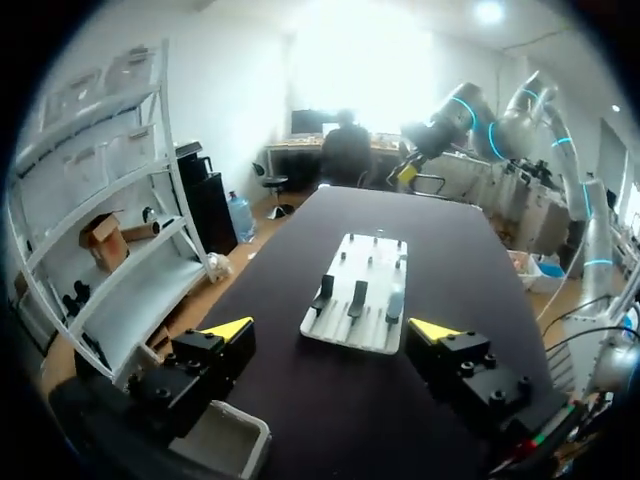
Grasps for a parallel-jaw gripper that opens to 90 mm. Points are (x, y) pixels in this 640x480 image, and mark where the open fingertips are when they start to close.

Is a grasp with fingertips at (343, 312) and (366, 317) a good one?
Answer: Yes

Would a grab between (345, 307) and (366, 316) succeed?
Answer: Yes

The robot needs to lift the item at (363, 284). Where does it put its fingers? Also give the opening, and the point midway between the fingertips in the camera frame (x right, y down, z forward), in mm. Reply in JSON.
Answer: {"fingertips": [[345, 304], [369, 309]], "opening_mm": 42, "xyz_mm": [46, 104, 339]}

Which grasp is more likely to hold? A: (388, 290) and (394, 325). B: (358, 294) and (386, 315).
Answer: A

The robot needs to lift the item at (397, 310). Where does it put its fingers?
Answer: [[380, 306], [407, 310]]

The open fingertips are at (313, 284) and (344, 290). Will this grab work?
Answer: Yes

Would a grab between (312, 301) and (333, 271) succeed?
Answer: No

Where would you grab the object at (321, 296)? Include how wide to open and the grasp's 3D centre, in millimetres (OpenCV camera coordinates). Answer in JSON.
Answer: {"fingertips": [[311, 318], [336, 284]], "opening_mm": 86, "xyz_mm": [-8, 96, 354]}

